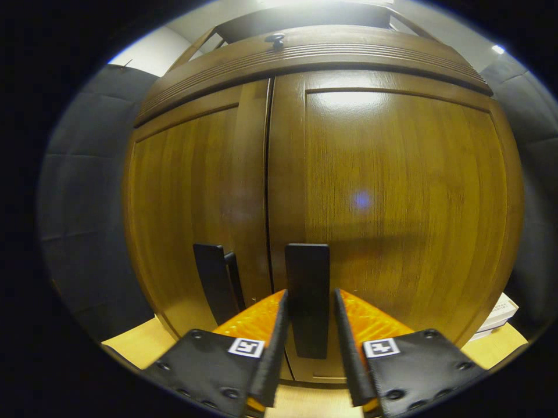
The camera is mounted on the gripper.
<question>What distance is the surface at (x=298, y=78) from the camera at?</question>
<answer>about 14.3 centimeters</answer>
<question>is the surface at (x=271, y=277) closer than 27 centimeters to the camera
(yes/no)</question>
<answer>yes</answer>
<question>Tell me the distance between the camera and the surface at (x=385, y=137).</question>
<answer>about 12.2 centimeters</answer>
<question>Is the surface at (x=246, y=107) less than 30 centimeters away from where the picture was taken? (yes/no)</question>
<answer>yes</answer>
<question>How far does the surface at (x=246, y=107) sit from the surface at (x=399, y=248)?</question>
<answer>about 20.7 centimeters</answer>
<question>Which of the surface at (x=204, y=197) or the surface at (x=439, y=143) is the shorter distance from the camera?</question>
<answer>the surface at (x=439, y=143)</answer>
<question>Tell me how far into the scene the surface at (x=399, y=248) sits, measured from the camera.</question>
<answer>about 12.5 centimeters</answer>
